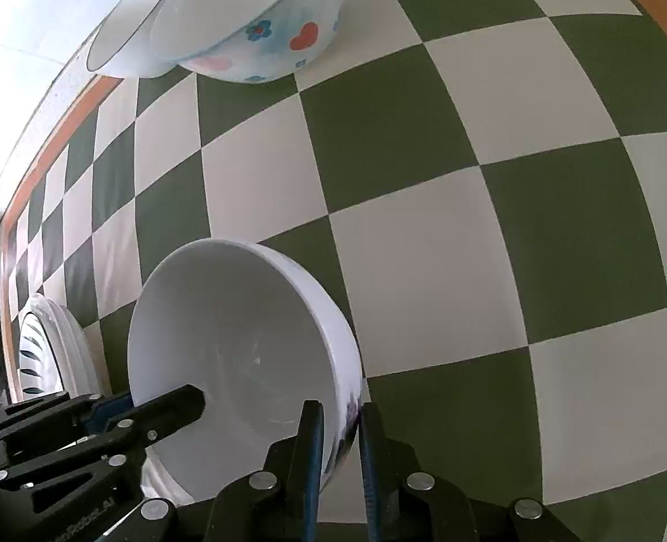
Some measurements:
Operator: The plain white bowl at (226, 327) is how far from the camera in inches? Answer in JSON.
Robot: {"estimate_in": 7.1}
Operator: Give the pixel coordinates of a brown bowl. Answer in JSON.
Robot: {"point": null}
Operator: Roughly how far is point (564, 251) from point (337, 353) in the actual scene in inches? Answer in JSON.
Robot: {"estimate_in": 4.3}
Operator: Is point (582, 477) nearer the camera than point (264, 409) is? Answer in JSON.
Robot: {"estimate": true}
Operator: How far does the flower-and-heart patterned bowl at (273, 19) sit from point (386, 106) in inches? Answer in JSON.
Robot: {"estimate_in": 2.9}
